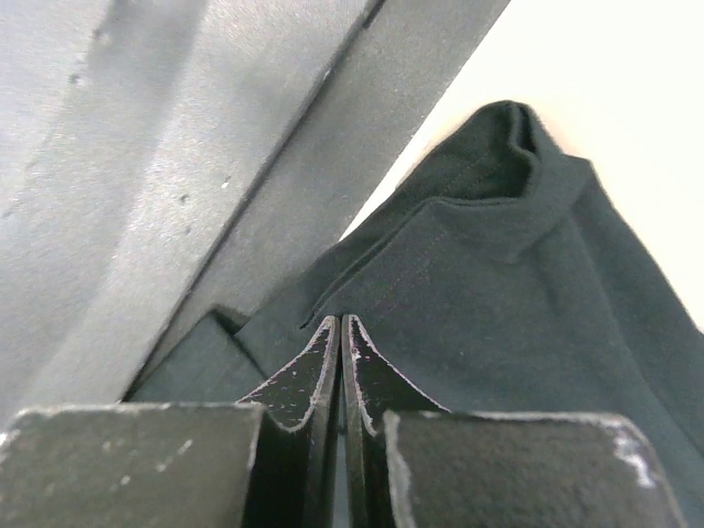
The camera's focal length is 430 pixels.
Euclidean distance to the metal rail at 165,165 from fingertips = 0.078 m
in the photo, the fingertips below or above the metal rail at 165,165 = below
